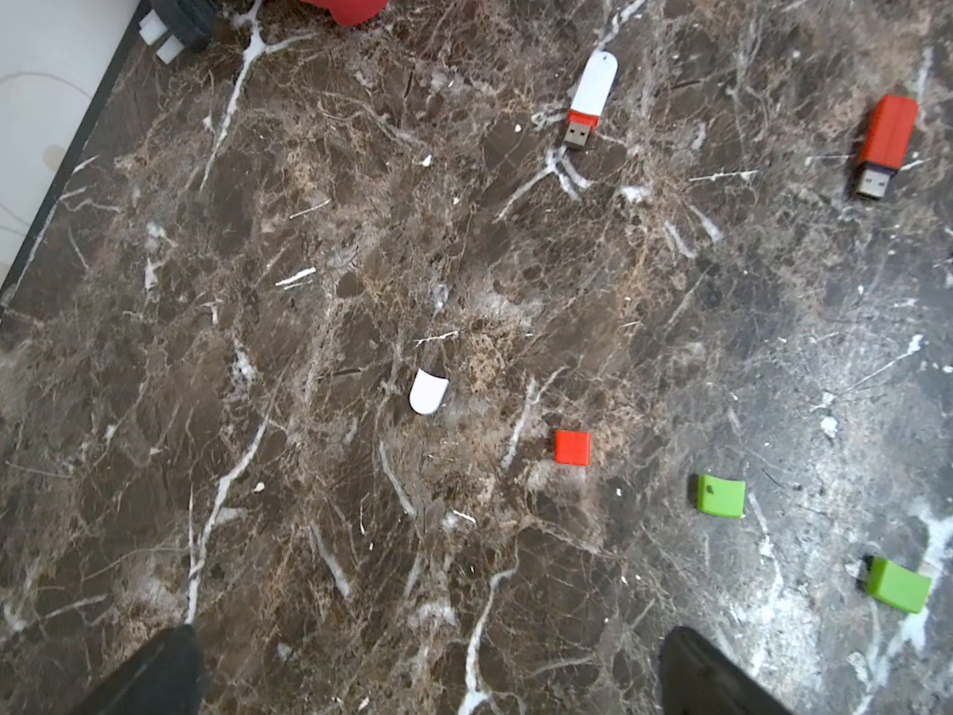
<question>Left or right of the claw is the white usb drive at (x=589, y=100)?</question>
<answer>right</answer>
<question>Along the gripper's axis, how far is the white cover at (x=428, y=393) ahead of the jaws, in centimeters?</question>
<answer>16.7 centimeters</answer>
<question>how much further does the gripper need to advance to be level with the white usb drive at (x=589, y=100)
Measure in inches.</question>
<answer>9.7 inches</answer>
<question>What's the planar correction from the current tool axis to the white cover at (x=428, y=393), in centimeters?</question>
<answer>right by 0.1 centimeters, down by 3.2 centimeters</answer>
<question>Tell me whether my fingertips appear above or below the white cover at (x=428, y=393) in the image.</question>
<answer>below</answer>
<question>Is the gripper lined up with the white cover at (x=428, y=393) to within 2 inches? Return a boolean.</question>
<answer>true</answer>
